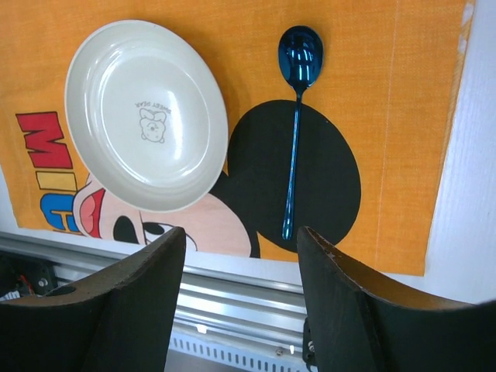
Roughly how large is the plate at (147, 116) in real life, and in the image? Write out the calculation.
True size ~ 19.5 cm
Opposite edges: (102, 27), (190, 204)
Size in the image = sqrt((190 - 102)**2 + (204 - 27)**2) = 198 px
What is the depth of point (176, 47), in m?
0.285
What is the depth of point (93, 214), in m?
0.417
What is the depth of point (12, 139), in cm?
41.8
